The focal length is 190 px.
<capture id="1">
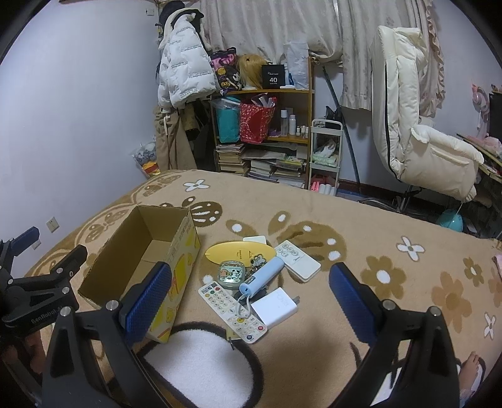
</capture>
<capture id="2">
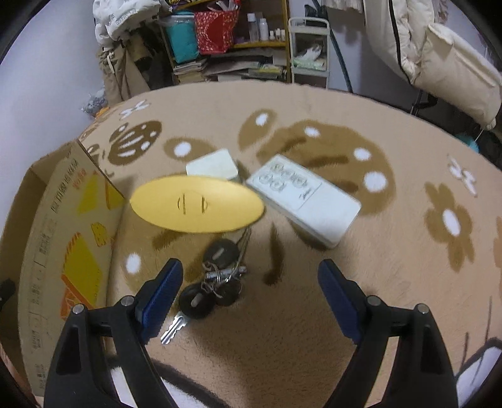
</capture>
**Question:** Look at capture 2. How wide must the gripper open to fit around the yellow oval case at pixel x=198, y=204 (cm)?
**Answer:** Just about 5.5 cm.

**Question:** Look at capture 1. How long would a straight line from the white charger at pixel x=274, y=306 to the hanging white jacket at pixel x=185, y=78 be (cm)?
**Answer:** It's about 112.4 cm.

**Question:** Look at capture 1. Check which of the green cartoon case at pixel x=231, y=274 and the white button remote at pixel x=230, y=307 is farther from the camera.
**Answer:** The green cartoon case is farther.

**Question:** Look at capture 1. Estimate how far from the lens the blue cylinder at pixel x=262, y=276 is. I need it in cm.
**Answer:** It's roughly 32.5 cm from the lens.

